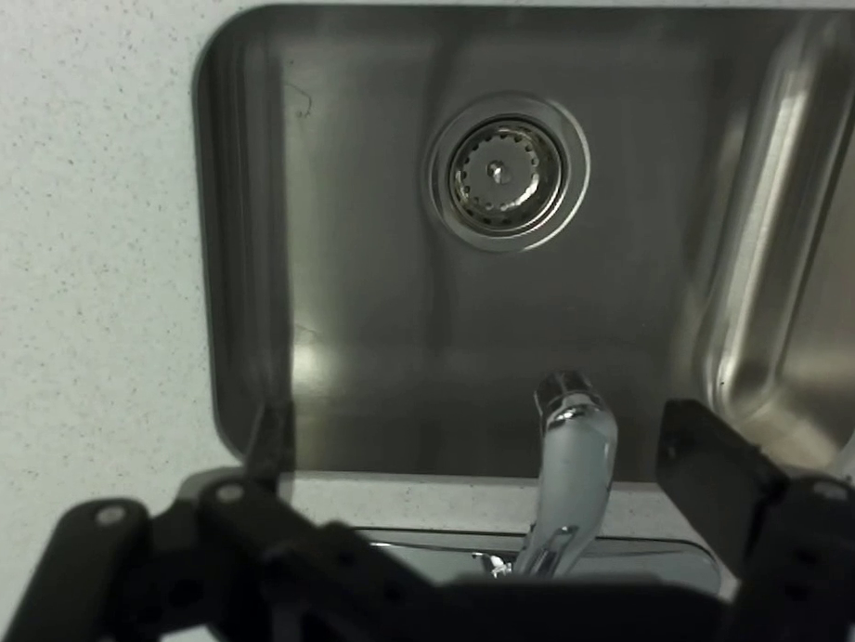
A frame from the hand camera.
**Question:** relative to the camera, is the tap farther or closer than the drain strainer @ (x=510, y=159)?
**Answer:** closer

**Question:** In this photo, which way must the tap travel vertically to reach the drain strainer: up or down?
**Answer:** up

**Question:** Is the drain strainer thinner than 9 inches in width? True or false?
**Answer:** true

